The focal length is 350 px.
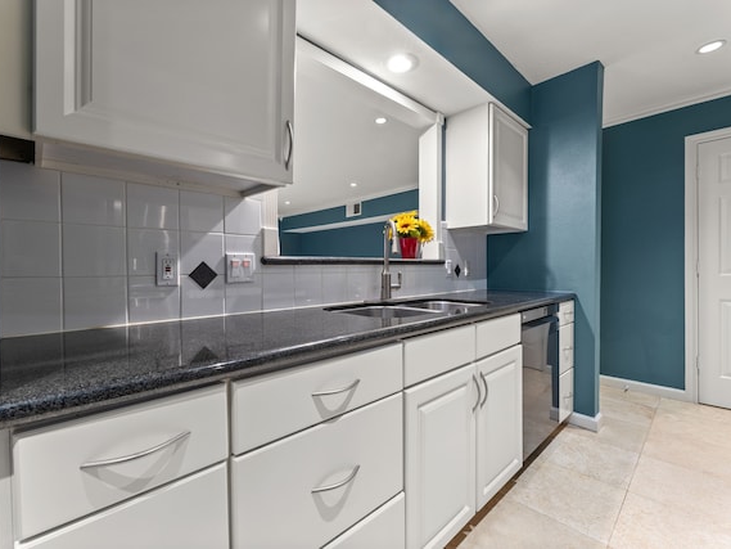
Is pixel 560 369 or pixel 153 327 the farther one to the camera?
pixel 560 369

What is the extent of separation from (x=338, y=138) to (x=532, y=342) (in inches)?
91.8

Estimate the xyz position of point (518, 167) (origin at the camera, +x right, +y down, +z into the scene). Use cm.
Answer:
(108, -75, 250)

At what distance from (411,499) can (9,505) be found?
0.97 m

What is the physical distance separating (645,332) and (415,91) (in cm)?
277

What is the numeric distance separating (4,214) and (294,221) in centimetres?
601

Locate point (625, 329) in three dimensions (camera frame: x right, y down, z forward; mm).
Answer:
(2256, 481, 3115)

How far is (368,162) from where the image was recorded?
12.6 ft

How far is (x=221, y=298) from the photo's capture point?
1.28 m

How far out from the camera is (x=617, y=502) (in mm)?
1603

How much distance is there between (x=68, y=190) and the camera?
971mm

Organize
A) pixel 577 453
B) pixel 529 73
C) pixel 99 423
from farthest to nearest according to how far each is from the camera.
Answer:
pixel 529 73
pixel 577 453
pixel 99 423

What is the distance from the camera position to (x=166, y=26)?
810mm

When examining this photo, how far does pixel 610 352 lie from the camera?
10.5ft

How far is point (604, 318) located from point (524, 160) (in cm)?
173

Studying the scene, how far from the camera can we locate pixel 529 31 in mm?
2007

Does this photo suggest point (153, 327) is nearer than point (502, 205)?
Yes

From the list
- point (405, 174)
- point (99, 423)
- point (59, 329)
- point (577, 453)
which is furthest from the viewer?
point (405, 174)

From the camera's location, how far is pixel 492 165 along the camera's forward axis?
2.22 meters

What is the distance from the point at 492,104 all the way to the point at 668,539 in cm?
227

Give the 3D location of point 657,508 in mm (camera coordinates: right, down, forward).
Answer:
(1269, 1020, 1564)

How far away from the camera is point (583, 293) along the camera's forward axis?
237cm

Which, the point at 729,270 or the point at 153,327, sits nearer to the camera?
the point at 153,327
